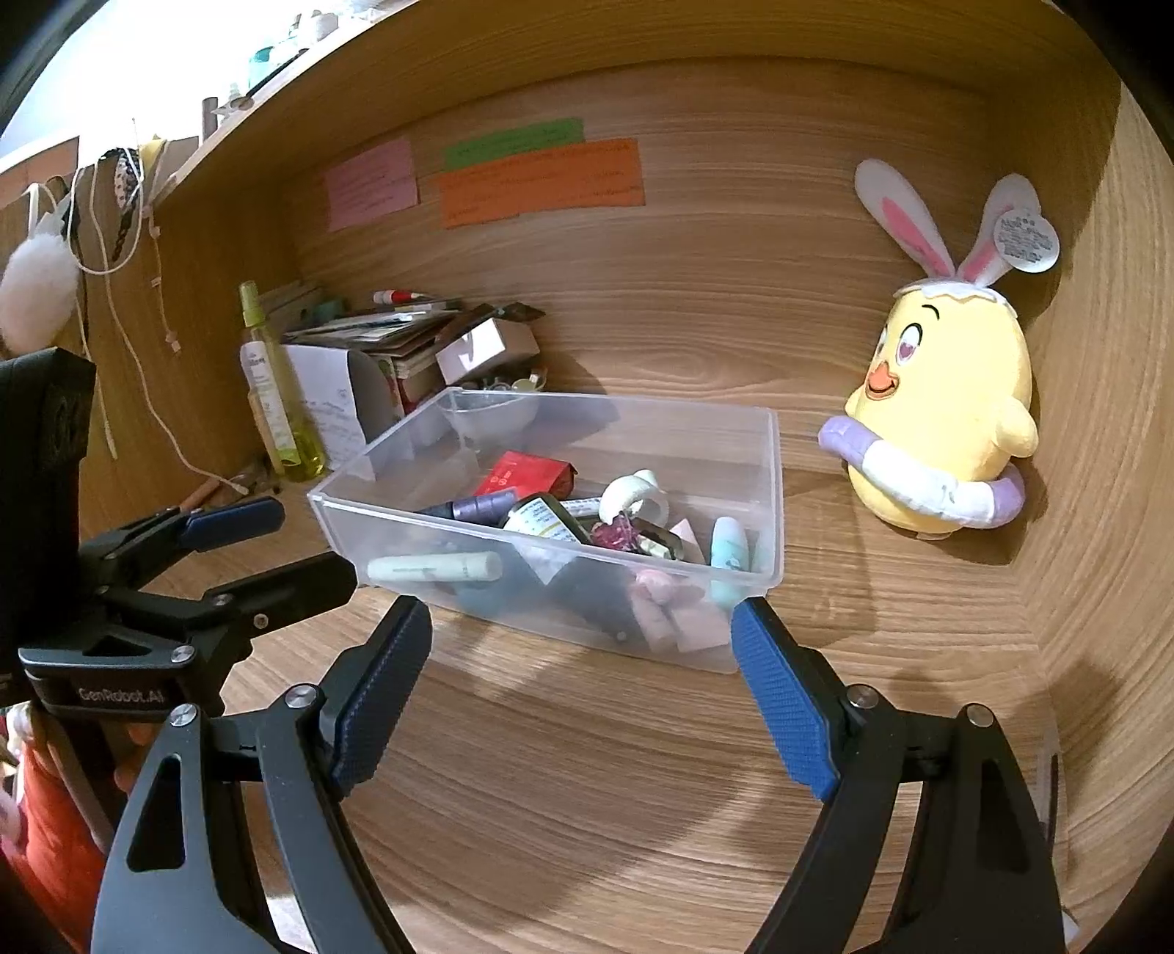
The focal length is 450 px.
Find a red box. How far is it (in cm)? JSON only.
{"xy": [532, 475], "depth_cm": 32.5}
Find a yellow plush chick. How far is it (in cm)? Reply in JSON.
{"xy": [935, 425], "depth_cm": 20.0}
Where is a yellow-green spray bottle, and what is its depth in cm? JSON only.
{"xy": [295, 448], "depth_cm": 40.4}
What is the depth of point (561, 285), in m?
0.400
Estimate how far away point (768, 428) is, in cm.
28.5
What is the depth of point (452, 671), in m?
0.224
